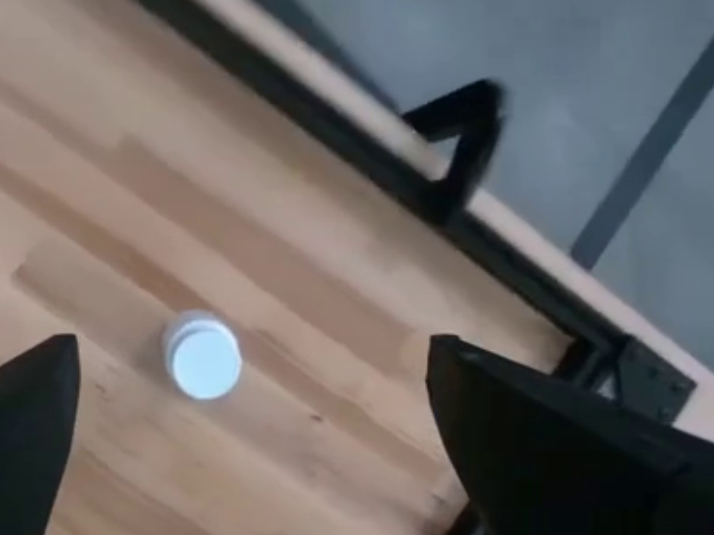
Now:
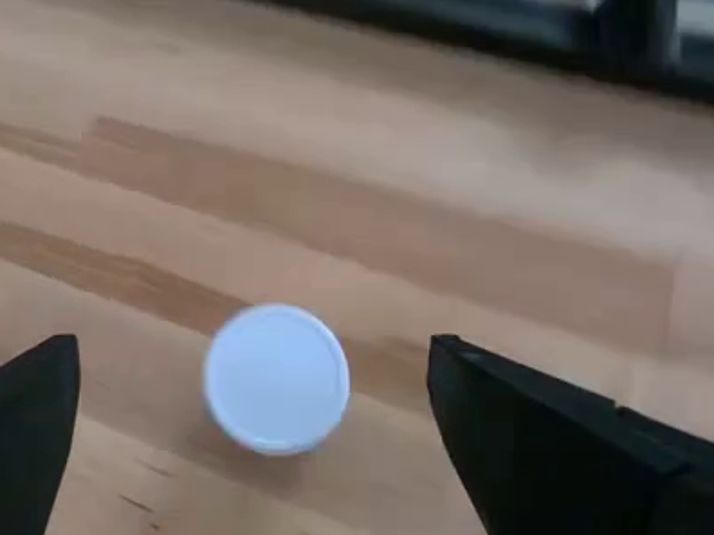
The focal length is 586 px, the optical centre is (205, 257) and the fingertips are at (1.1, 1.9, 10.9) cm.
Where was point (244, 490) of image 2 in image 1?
[160, 392]
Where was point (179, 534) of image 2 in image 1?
[118, 405]
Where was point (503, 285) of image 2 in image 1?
[329, 317]
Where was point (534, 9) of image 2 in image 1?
[404, 167]
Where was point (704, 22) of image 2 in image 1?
[479, 208]
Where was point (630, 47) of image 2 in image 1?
[441, 208]
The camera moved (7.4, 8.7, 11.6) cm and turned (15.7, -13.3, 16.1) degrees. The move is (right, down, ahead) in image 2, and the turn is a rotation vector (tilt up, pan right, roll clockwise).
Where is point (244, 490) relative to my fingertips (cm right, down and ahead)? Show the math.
Same point in image 1: (160, 392)
Lens distortion: small
Without the rotation = (160, 392) rotated by (-15.7, 13.3, -16.1) degrees = (368, 568)
Parallax in x = 368 - 244 = 124 px
Pixels from centre = 368 - 205 = 163 px
Depth = (focal length * move right - pixels from centre * move ahead) / parallax = (586 * 7.4 - 163 * 11.6) / 124 = (4336.4 - 1890.8) / 124 = 2445.6 / 124 = 19.7 cm
Right of the camera = (x - centre x) * depth / focal length = (244 - 205) * 19.7 / 586 = 1.3 cm
Down from the camera = (y - centre y) * depth / focal length = (490 - 257) * 19.7 / 586 = 7.8 cm
From the fingertips = (right, down, depth) - fingertips = (1.3, 7.8, 19.7) - (1.1, 1.9, 10.9) = (0.2, 5.9, 8.8) cm
Between the fingers? no
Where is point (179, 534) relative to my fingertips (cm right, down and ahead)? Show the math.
Same point in image 1: (118, 405)
Lens distortion: small
Without the rotation = (118, 405) rotated by (-15.7, 13.3, -16.1) degrees = (326, 594)
Parallax in x = 326 - 179 = 147 px
Pixels from centre = 326 - 205 = 121 px
Depth = (focal length * move right - pixels from centre * move ahead) / parallax = (586 * 7.4 - 121 * 11.6) / 147 = (4336.4 - 1403.6) / 147 = 2932.8 / 147 = 20.0 cm
Right of the camera = (x - centre x) * depth / focal length = (179 - 205) * 20.0 / 586 = -0.9 cm
Down from the camera = (y - centre y) * depth / focal length = (534 - 257) * 20.0 / 586 = 9.5 cm
From the fingertips = (right, down, depth) - fingertips = (-0.9, 9.5, 20.0) - (1.1, 1.9, 10.9) = (-2.0, 7.6, 9.1) cm
Between the fingers? no
